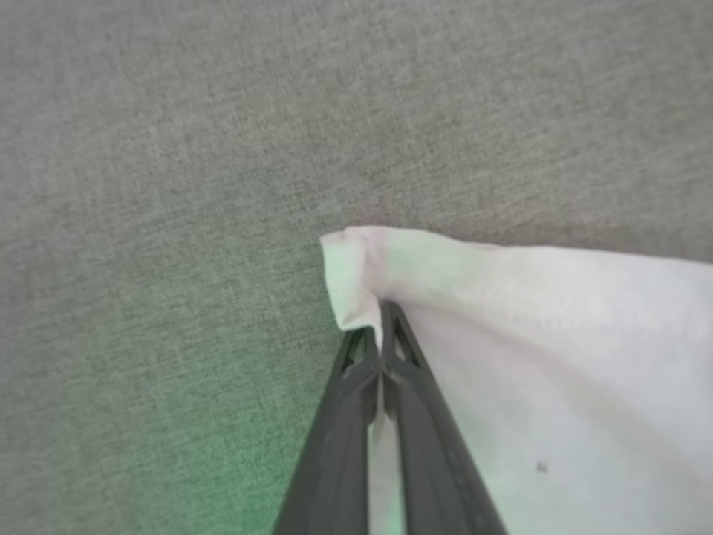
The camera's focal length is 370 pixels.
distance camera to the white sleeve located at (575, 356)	9 centimetres
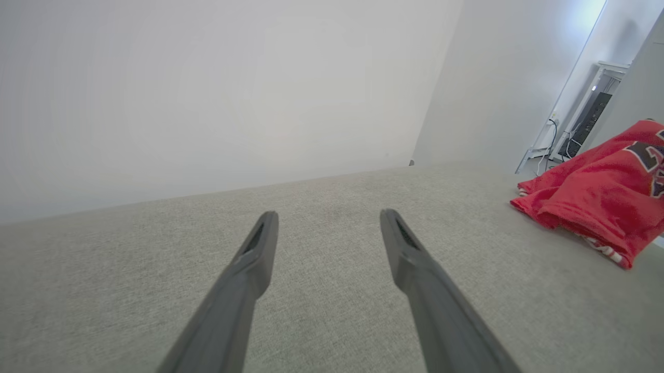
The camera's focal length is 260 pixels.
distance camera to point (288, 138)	50 centimetres
